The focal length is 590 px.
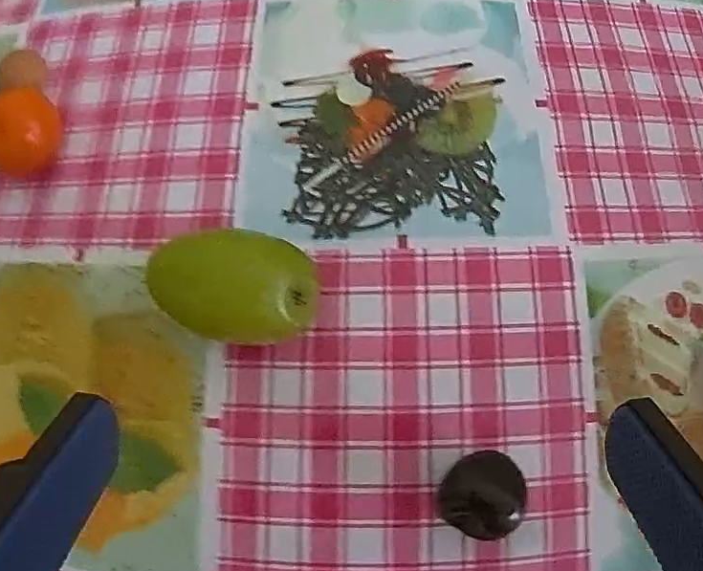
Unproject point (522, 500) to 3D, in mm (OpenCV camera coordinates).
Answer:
(50, 64, 160)

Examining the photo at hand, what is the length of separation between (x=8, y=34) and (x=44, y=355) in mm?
173

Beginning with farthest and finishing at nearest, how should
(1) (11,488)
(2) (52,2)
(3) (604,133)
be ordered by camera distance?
1. (2) (52,2)
2. (3) (604,133)
3. (1) (11,488)

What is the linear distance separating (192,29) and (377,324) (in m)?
0.16

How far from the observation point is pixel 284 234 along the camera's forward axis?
20.9 centimetres

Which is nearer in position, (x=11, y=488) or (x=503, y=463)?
(x=11, y=488)

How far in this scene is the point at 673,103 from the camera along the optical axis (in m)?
0.22

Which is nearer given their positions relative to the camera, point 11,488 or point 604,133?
point 11,488

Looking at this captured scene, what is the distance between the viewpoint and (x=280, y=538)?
0.18 metres

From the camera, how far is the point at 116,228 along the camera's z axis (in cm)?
21.2

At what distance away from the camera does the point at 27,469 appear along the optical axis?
0.262 ft

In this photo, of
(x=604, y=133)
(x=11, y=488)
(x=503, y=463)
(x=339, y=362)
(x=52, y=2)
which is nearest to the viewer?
(x=11, y=488)

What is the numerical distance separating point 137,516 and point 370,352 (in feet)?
0.32

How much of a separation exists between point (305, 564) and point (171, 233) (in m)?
0.13

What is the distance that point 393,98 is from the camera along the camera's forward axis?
224 millimetres

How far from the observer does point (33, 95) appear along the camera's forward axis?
0.20 meters

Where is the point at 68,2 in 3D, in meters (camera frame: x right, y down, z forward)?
(-0.146, -0.141, 0.249)

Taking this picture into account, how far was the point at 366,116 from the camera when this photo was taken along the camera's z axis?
8.75 inches

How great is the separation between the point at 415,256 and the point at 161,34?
15.4 cm

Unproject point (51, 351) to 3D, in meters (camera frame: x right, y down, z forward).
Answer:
(-0.112, 0.027, 0.199)

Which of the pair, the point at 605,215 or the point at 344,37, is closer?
the point at 605,215

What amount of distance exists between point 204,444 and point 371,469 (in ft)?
0.18

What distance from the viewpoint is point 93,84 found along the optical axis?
23.4cm
